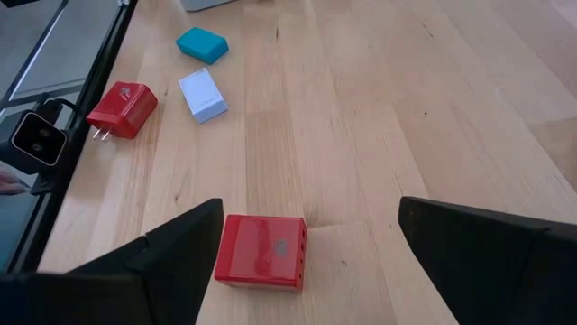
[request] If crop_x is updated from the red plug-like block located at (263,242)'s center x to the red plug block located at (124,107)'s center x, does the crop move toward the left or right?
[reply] Left
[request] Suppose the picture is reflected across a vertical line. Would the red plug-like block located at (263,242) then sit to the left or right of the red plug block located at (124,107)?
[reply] Left
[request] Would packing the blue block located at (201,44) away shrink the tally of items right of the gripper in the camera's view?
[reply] No
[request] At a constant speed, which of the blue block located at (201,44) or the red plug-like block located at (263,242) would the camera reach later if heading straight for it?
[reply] The blue block
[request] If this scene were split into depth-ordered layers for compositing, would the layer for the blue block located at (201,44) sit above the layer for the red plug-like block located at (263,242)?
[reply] No
